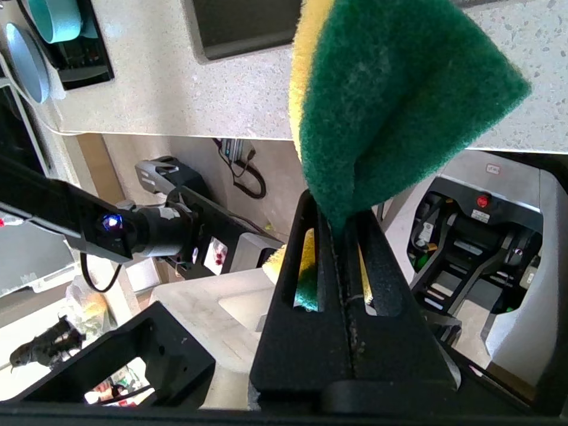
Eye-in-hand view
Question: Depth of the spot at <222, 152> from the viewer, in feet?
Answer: The spot at <222, 152> sits about 6.7 feet away.

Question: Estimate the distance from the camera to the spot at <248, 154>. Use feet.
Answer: Depth: 6.3 feet.

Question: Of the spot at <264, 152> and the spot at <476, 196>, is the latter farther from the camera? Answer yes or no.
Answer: no

